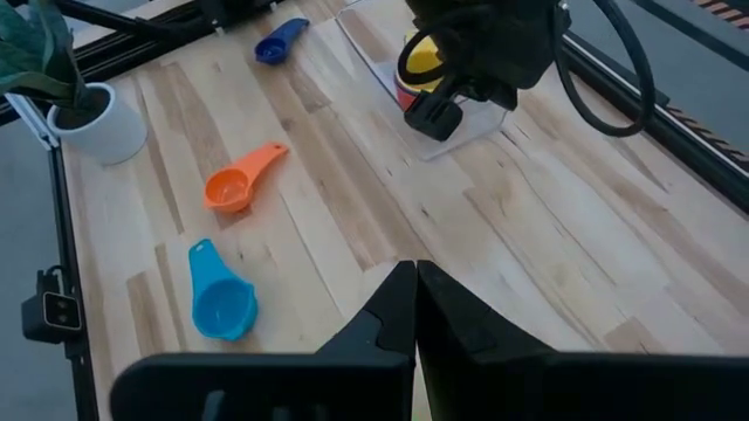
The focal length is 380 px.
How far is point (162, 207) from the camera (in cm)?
51.8
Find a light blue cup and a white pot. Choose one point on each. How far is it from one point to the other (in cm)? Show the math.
Light blue cup: pixel (225, 302), depth ≈ 41.5 cm
White pot: pixel (110, 138), depth ≈ 53.3 cm
Gap across the image ≈ 29.2 cm
Depth gap = 53.3 - 41.5 = 11.8 cm
Total distance = sqrt(gap across the image^2 + depth gap^2) = sqrt(29.2^2 + 11.8^2) = 31.5 cm
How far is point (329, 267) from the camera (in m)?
0.450
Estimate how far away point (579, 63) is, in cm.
53.3
